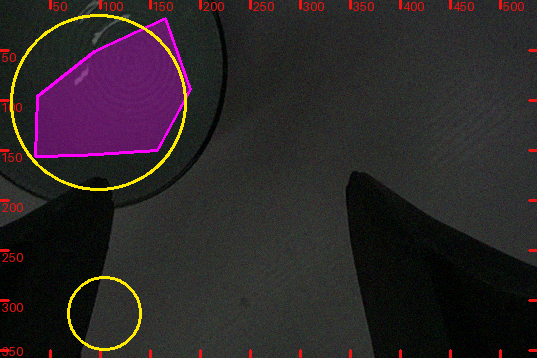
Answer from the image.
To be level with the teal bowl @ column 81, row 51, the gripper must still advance 9.2cm.
